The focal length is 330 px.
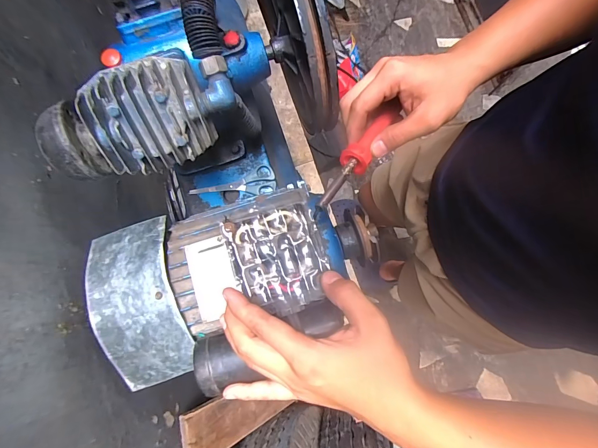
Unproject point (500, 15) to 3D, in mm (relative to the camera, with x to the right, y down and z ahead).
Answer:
(202, -210, 328)

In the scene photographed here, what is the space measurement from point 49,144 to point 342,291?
29.6 centimetres

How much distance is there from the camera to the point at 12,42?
382 millimetres

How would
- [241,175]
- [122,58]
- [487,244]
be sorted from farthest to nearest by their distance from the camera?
1. [241,175]
2. [122,58]
3. [487,244]

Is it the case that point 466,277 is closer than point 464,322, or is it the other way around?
point 466,277

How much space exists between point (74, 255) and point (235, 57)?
12.58 inches

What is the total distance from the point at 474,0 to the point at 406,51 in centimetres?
29.3

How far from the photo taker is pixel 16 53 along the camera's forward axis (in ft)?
1.26

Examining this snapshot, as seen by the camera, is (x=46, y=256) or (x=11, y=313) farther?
(x=46, y=256)

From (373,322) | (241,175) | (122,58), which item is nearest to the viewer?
(373,322)

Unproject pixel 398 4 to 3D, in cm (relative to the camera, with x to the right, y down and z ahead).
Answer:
(44.7, -98.6, 146.1)

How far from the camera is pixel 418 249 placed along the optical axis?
0.54 m

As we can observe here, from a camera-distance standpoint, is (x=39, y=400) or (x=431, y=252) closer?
(x=39, y=400)

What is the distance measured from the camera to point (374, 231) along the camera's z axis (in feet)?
1.34

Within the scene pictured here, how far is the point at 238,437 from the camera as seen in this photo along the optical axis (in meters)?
0.51

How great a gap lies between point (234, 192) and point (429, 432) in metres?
0.44

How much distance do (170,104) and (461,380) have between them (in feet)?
4.61

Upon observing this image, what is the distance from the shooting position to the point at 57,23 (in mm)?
509

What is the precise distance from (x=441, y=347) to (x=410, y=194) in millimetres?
968

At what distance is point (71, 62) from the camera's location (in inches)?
20.24

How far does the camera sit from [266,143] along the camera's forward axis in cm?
63.5

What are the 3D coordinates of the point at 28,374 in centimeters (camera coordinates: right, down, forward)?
(-21.9, 12.2, 26.4)

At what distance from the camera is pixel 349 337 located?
25.9 centimetres
